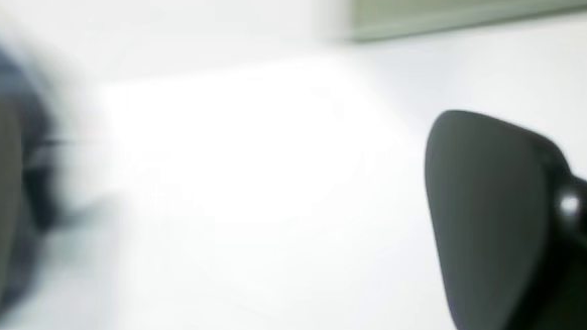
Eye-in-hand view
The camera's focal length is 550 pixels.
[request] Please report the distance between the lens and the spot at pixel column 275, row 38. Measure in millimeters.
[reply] 308
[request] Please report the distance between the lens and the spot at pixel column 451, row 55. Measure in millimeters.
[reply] 467
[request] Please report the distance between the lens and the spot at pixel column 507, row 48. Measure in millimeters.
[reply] 540
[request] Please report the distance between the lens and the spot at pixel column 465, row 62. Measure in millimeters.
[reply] 485
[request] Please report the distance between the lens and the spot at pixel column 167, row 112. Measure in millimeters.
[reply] 254
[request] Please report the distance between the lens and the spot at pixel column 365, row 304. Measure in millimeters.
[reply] 399
